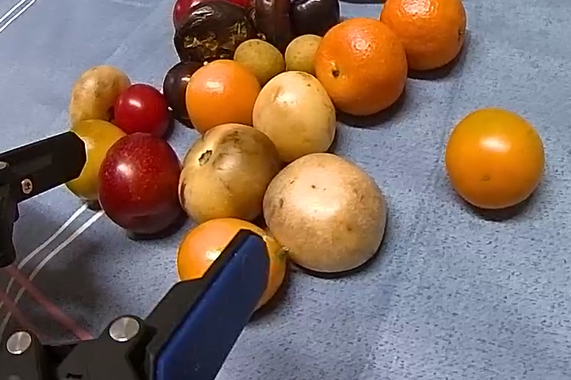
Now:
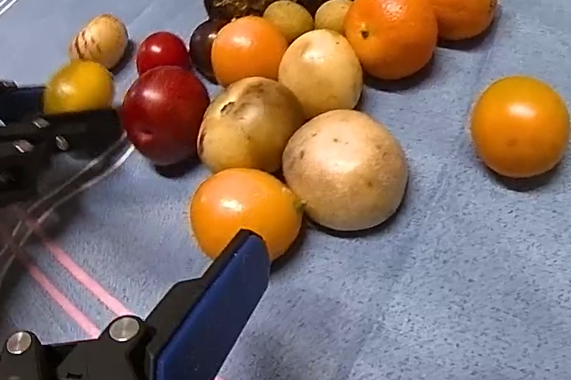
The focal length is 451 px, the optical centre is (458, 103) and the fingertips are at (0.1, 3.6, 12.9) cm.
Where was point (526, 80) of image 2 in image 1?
[498, 111]
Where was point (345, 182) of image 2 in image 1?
[325, 228]
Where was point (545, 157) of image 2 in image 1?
[519, 189]
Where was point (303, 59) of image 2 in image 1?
[276, 103]
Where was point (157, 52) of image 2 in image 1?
[136, 107]
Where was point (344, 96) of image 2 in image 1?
[318, 138]
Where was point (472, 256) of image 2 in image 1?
[454, 289]
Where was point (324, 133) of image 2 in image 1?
[302, 179]
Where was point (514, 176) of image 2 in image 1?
[491, 208]
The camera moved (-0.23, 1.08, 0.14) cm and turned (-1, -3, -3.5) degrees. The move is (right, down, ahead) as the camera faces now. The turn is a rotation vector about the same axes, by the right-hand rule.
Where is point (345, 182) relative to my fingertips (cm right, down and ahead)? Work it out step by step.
Same point in image 1: (325, 228)
Lens distortion: too large to triangulate
Depth by eye ~ 14.1 cm
Right of the camera = (x - centre x) * depth / focal length = (345 - 458) * 14.1 / 451 = -3.5 cm
Down from the camera = (y - centre y) * depth / focal length = (182 - 103) * 14.1 / 451 = 2.5 cm
Offset = (right, down, depth) - fingertips = (-3.5, 2.5, 14.1) - (0.1, 3.6, 12.9) = (-3.6, -1.1, 1.2) cm
Between the fingers? maybe
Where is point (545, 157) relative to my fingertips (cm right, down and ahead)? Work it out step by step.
Same point in image 1: (519, 189)
Lens distortion: small
Without the rotation = (519, 189) rotated by (1, 3, 3.5) degrees = (538, 186)
Parallax in y = 186 - 157 = 29 px
Pixels from centre = 186 - 103 = 83 px
Depth = (focal length * move down - pixels from centre * move ahead) / parallax = (451 * 1.08 - 83 * 0.14) / 29 = (487.08 - 11.62) / 29 = 475.46 / 29 = 16.4 cm
Right of the camera = (x - centre x) * depth / focal length = (545 - 458) * 16.4 / 451 = 3.2 cm
Down from the camera = (y - centre y) * depth / focal length = (157 - 103) * 16.4 / 451 = 2.0 cm
Offset = (right, down, depth) - fingertips = (3.2, 2.0, 16.4) - (0.1, 3.6, 12.9) = (3.1, -1.6, 3.5) cm
Between the fingers? no
